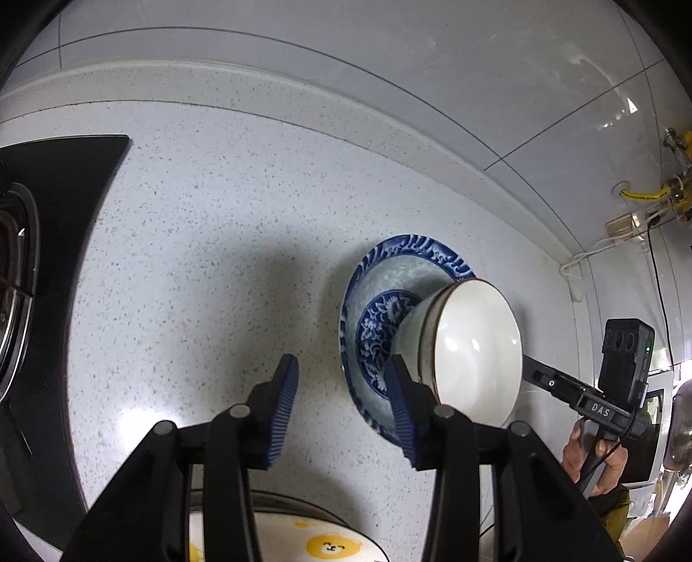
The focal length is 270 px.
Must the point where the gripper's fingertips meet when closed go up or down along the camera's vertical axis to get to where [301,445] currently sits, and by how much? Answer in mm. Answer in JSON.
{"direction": "down", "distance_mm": 76}

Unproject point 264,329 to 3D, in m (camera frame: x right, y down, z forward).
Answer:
(-0.054, 0.027, 0.179)

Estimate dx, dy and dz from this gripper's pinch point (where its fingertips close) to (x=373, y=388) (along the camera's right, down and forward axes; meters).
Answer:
(0.024, 0.042, 0.067)

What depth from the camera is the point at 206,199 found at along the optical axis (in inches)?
7.04

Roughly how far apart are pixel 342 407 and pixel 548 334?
45.7 centimetres

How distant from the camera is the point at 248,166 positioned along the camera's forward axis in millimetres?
203

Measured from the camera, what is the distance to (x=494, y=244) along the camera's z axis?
1.191 feet

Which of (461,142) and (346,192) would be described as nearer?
(346,192)

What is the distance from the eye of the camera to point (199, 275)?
165 millimetres

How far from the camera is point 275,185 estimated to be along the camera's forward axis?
0.690 feet

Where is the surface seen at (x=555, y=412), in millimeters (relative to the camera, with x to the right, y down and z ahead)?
(435, 250, 371)

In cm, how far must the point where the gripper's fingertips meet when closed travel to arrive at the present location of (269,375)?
6.9

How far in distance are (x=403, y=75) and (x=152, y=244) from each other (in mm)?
270

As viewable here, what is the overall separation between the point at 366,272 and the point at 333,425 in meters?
0.116

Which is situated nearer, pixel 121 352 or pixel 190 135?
pixel 121 352

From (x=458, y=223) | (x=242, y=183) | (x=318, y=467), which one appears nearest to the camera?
(x=318, y=467)

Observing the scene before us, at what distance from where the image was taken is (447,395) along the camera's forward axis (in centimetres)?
20.7

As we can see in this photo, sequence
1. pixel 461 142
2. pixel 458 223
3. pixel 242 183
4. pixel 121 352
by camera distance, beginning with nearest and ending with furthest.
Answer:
pixel 121 352 → pixel 242 183 → pixel 461 142 → pixel 458 223

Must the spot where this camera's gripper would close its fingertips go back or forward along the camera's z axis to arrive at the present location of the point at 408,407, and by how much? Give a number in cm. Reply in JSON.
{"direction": "back", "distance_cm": 4.8}

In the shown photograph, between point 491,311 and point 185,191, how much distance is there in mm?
264

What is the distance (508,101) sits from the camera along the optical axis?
0.199 meters

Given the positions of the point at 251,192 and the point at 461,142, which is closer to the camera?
the point at 251,192

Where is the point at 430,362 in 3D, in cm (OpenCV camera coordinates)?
(5.2, 4.2, 14.8)

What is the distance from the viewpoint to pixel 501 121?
0.754ft

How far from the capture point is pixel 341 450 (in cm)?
17.6

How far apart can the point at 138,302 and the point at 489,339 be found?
27.2 centimetres

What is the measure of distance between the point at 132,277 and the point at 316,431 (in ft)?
0.558
